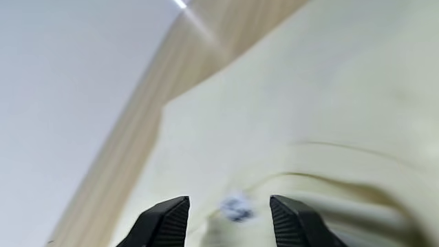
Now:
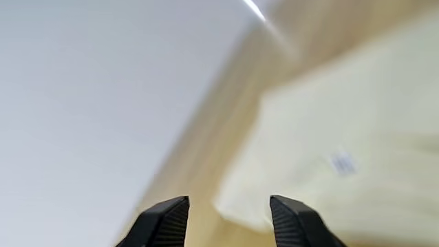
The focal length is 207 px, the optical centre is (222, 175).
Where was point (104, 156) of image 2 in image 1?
out of view
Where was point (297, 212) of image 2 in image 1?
on the gripper
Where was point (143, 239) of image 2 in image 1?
on the gripper
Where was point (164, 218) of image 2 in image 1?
on the gripper
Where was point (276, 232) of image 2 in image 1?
on the gripper
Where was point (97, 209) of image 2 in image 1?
out of view
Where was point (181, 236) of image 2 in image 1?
on the gripper
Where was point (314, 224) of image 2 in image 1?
on the gripper
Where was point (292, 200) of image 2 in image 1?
on the gripper
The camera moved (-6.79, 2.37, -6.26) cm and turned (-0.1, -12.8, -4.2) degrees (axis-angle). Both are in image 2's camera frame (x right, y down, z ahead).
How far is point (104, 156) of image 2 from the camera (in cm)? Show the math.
Same point in image 1: out of view, so can't triangulate
Estimated depth ~ 58.0 cm
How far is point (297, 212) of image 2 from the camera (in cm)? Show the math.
Same point in image 1: it moves with the camera, so can't triangulate
Estimated depth ~ 7.1 cm
